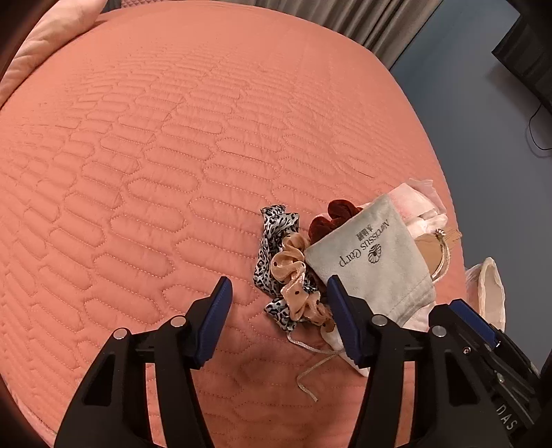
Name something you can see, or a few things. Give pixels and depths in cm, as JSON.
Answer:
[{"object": "grey drawstring pouch", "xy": [373, 261], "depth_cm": 11.7}]

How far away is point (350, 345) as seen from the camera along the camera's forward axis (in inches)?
2.91

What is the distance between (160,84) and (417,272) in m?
0.33

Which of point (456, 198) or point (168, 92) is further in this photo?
point (456, 198)

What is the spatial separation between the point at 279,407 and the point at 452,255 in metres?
0.30

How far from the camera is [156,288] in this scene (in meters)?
0.12

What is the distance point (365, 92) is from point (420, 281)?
0.41 m

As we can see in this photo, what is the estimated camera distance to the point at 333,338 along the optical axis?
136 millimetres

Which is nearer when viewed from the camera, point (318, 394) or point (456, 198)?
point (318, 394)

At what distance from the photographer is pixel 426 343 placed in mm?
58

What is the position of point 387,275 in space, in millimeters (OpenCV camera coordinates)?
(66, 30, 115)

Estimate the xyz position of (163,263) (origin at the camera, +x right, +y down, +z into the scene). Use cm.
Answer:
(-8.0, 2.6, 13.0)

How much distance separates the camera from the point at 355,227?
0.396ft

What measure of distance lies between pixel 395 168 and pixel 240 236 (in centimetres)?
23.6

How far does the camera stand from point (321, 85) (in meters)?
0.29

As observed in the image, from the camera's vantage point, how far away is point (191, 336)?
0.230ft

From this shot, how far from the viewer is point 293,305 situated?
0.12 metres

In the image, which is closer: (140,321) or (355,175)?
(140,321)
